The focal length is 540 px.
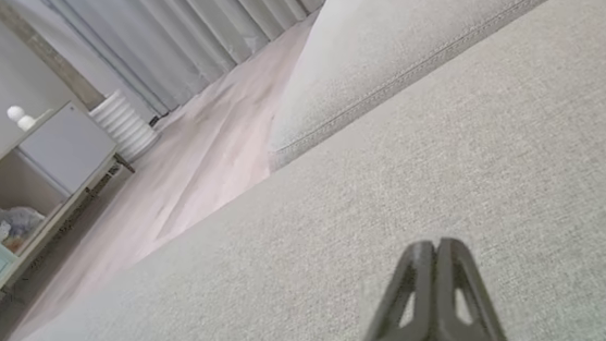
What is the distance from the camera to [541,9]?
0.38 metres

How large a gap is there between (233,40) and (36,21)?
1185 millimetres

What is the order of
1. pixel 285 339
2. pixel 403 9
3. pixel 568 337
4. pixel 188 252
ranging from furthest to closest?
pixel 403 9
pixel 188 252
pixel 285 339
pixel 568 337

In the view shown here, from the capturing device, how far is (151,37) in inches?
159.63

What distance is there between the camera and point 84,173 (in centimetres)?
299.3

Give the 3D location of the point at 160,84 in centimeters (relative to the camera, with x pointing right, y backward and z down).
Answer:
(-97.8, -419.9, -60.2)

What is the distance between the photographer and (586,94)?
9.45 inches

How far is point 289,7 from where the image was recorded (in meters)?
3.79

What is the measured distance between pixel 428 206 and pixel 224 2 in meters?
3.80

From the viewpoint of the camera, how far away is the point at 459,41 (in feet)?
1.88

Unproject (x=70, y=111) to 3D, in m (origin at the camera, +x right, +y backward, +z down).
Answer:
(-1.175, -3.141, -0.294)

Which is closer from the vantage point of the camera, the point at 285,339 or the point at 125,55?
the point at 285,339

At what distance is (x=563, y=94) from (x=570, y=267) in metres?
0.12

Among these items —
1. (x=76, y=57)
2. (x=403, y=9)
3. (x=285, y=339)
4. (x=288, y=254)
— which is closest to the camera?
(x=285, y=339)

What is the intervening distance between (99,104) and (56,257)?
110.1 centimetres

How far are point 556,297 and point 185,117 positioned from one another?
11.636ft

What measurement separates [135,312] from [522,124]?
306mm

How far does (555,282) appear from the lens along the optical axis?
17.3 cm

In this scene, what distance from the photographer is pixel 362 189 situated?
317 mm

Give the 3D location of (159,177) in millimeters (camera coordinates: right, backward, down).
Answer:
(-665, -2790, 38)

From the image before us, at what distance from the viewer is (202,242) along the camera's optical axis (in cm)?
44.3

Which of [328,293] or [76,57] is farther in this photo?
[76,57]
